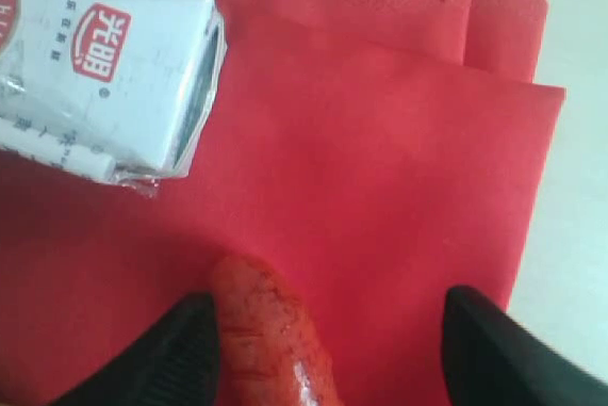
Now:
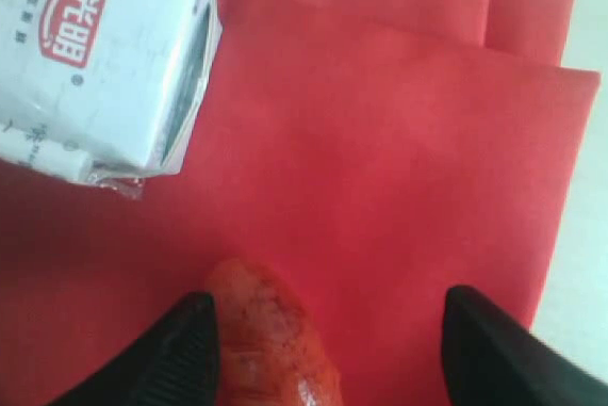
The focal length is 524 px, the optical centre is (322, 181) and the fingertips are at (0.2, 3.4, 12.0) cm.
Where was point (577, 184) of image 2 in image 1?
[547, 189]
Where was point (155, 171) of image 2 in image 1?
[170, 172]
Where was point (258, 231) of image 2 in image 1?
[259, 229]
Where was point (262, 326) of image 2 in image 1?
[262, 314]
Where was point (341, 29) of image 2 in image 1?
[334, 47]
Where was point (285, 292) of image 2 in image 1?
[283, 284]
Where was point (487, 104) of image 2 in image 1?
[464, 116]
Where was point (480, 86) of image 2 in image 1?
[459, 100]
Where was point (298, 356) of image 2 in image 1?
[294, 341]
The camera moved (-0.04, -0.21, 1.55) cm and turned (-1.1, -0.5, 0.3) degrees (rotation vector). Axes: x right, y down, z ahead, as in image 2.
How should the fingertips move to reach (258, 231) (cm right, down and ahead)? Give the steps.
In image 1: (259, 229)
Lens distortion: small
Without the rotation = (259, 229) rotated by (1.1, 0.5, -0.3) degrees = (264, 219)
Disparity in y = 219 - 231 = -12 px
Pixels from centre = 219 - 181 = 38 px
Depth = (focal length * move down - pixels from centre * move ahead) / disparity = (524 * (-0.21) - 38 * 1.55) / (-12) = (-110.04 - 58.9) / (-12) = -168.94 / (-12) = 14.1 cm
Right of the camera = (x - centre x) * depth / focal length = (258 - 322) * 14.1 / 524 = -1.7 cm
Down from the camera = (y - centre y) * depth / focal length = (231 - 181) * 14.1 / 524 = 1.3 cm
From the fingertips = (right, down, depth) - fingertips = (-1.7, 1.3, 14.1) - (0.2, 3.4, 12.0) = (-1.9, -2.1, 2.1) cm
Is that point where the fingertips would close? no
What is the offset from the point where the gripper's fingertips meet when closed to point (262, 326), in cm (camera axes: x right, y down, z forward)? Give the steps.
In image 1: (262, 314)
Lens distortion: small
Without the rotation = (262, 314) rotated by (1.1, 0.5, -0.3) degrees = (268, 304)
Disparity in y = 304 - 326 = -22 px
Pixels from centre = 304 - 181 = 123 px
Depth = (focal length * move down - pixels from centre * move ahead) / disparity = (524 * (-0.21) - 123 * 1.55) / (-22) = (-110.04 - 190.65) / (-22) = -300.69 / (-22) = 13.7 cm
Right of the camera = (x - centre x) * depth / focal length = (262 - 322) * 13.7 / 524 = -1.6 cm
Down from the camera = (y - centre y) * depth / focal length = (326 - 181) * 13.7 / 524 = 3.8 cm
From the fingertips = (right, down, depth) - fingertips = (-1.6, 3.8, 13.7) - (0.2, 3.4, 12.0) = (-1.8, 0.4, 1.7) cm
Is that point where the fingertips would close? maybe
